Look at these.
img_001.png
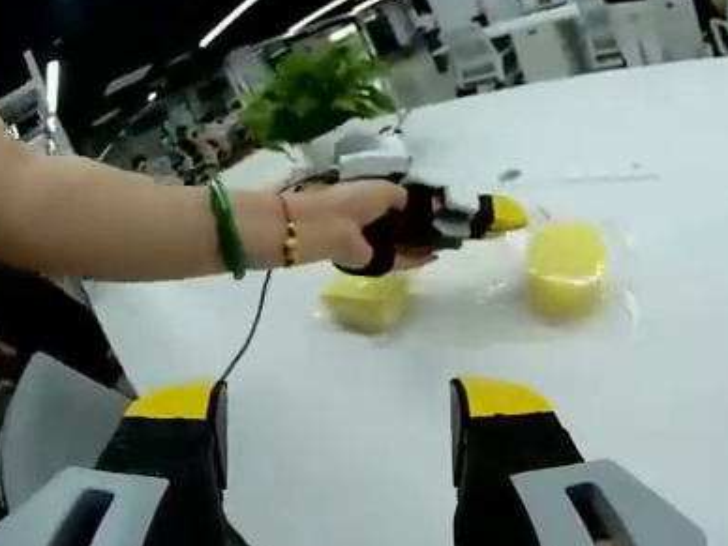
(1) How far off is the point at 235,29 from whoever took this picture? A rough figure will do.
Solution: ~456 centimeters
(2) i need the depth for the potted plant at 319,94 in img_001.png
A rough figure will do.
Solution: ~79 centimeters
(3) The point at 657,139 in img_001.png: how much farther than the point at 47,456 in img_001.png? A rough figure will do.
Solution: ~21 centimeters
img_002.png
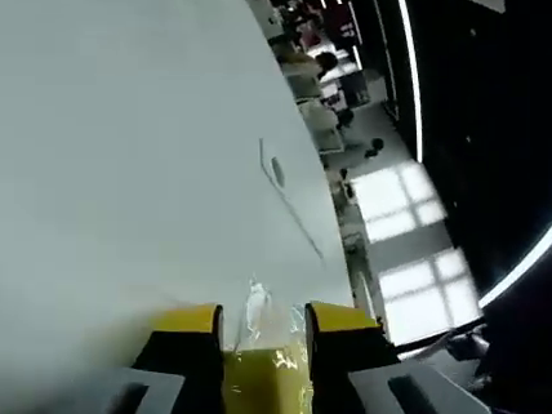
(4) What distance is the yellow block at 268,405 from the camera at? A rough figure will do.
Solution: ~9 centimeters
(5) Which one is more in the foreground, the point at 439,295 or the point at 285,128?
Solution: The point at 285,128
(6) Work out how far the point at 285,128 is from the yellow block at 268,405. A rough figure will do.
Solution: ~50 centimeters
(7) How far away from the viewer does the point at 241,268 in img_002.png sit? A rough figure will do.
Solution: ~19 centimeters
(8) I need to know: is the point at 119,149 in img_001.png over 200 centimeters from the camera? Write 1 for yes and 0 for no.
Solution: 1
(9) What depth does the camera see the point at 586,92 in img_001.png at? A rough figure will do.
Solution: ~76 centimeters
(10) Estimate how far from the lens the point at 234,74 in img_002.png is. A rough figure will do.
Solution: ~30 centimeters
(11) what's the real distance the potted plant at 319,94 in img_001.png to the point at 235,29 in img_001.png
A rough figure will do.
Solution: ~509 centimeters
